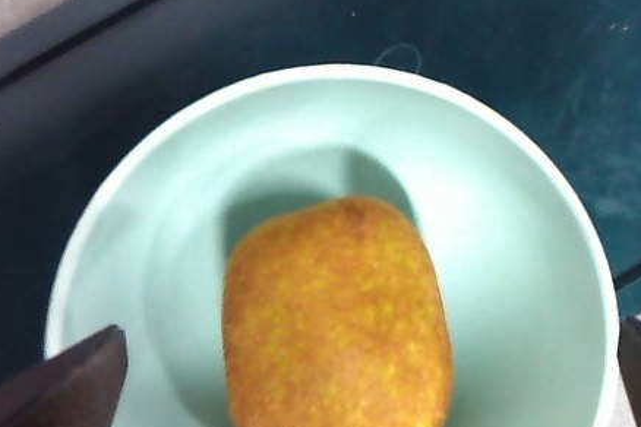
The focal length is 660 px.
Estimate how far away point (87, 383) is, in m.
0.107
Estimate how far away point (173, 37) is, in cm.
20.0
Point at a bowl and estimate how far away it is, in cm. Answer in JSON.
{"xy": [281, 142], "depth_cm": 19.0}
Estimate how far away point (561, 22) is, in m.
0.207
